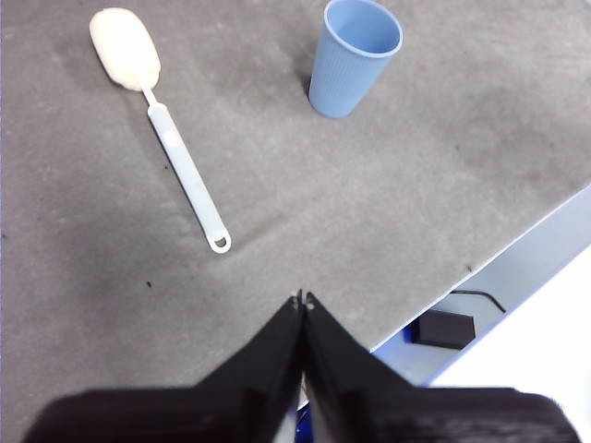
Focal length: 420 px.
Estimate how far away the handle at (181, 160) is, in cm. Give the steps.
Physical size ≈ 16.5 cm
Edges: (154, 102), (225, 251)
Size in the image = √((225 - 154)² + (251 - 102)²) = 165 px
Distance from the camera = focal length · physical size / size in the image = 420 · 16.5 / 165 = 42.0 cm
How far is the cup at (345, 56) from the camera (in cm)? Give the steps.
Physical size ≈ 7.2 cm
Edges: (316, 51), (385, 65)
Size in the image = √((385 - 316)² + (65 - 51)²) = 70 px
Distance from the camera = focal length · physical size / size in the image = 420 · 7.2 / 70 = 43.2 cm
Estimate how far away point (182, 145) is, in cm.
40.7
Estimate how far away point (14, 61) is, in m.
0.428
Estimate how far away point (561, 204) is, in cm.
52.5
